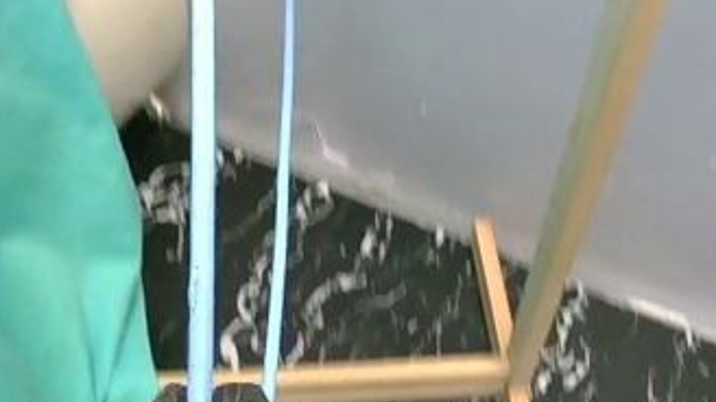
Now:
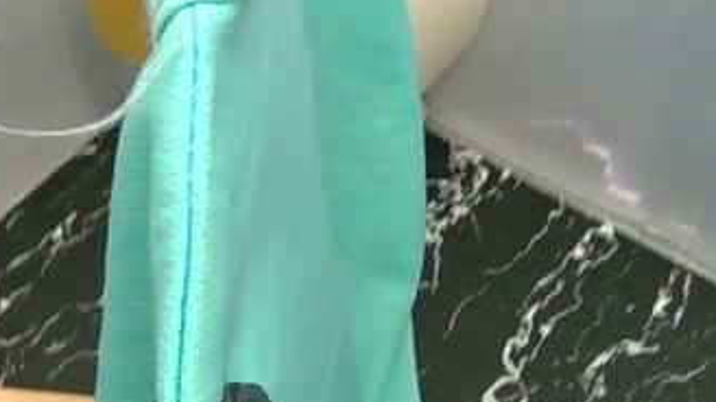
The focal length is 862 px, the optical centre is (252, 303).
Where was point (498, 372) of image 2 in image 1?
[234, 319]
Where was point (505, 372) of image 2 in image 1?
[240, 318]
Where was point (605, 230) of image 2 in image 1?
[322, 190]
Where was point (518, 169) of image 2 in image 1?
[247, 149]
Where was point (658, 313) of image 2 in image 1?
[366, 253]
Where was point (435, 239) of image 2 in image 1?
[179, 218]
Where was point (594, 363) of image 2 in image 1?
[314, 299]
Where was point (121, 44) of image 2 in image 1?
out of view
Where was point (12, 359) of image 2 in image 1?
out of view
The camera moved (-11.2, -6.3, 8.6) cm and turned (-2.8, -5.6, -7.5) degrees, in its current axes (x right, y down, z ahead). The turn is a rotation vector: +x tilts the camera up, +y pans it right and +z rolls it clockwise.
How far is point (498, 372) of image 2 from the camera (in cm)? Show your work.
In image 1: (234, 319)
Lens distortion: small
Corrected for the turn = (234, 319) rotated by (2.8, 5.6, 7.5) degrees = (319, 280)
Parallax in x = 319 - 498 = -179 px
Pixels from centre = 319 - 252 = 67 px
Depth = (focal length · move right - pixels from centre · move ahead) / parallax = (862 · (-11.2) - 67 · 8.6) / (-179) = (-9654.4 - 576.2) / (-179) = -10230.6 / (-179) = 57.2 cm
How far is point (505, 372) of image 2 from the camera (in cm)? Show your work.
In image 1: (240, 318)
Lens distortion: small
Corrected for the turn = (240, 318) rotated by (2.8, 5.6, 7.5) degrees = (325, 280)
Parallax in x = 325 - 505 = -180 px
Pixels from centre = 325 - 252 = 73 px
Depth = (focal length · move right - pixels from centre · move ahead) / parallax = (862 · (-11.2) - 73 · 8.6) / (-180) = (-9654.4 - 627.8) / (-180) = -10282.2 / (-180) = 57.1 cm
